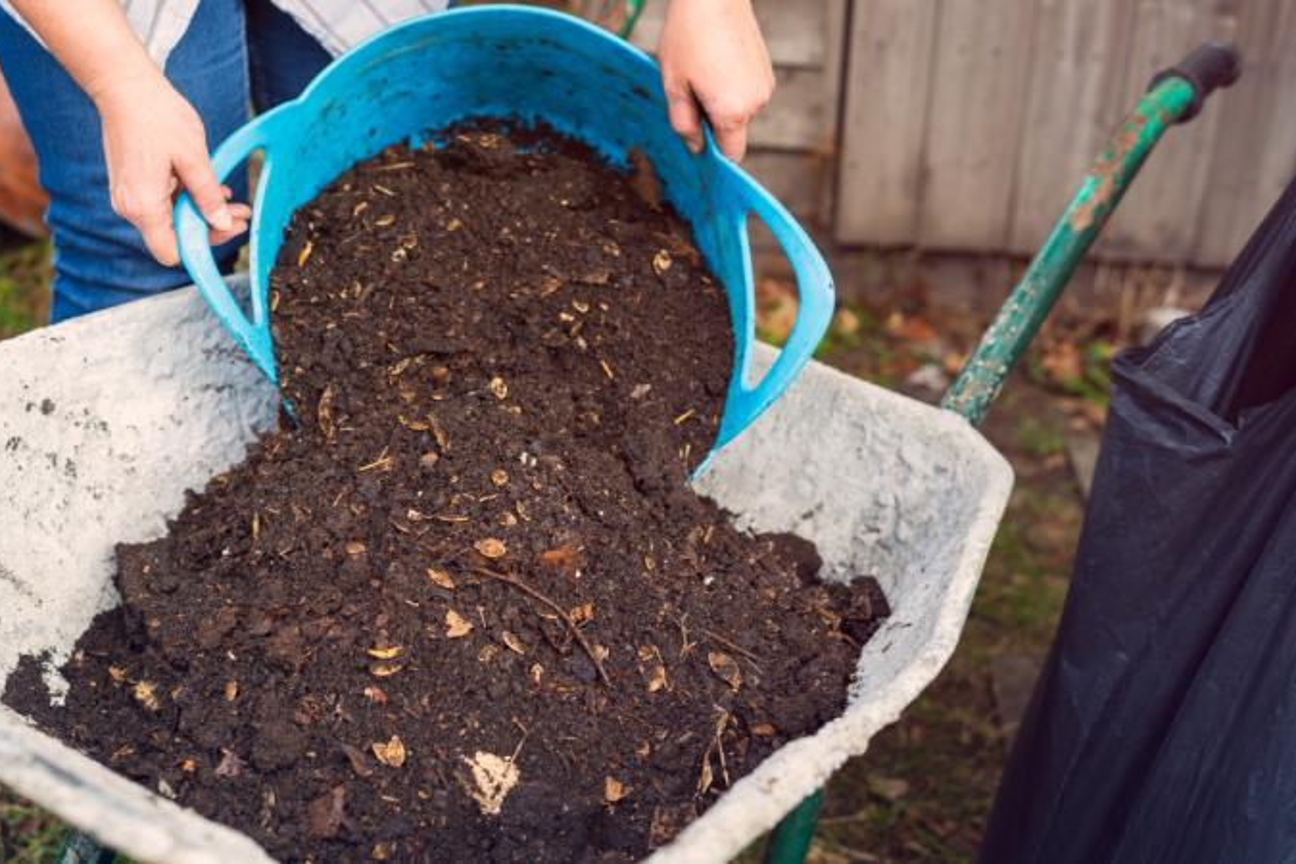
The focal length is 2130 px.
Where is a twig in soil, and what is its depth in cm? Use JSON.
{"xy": [557, 611], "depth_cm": 152.1}
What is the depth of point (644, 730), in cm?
149.1
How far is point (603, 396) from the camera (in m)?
1.68
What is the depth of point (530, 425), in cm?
163.6
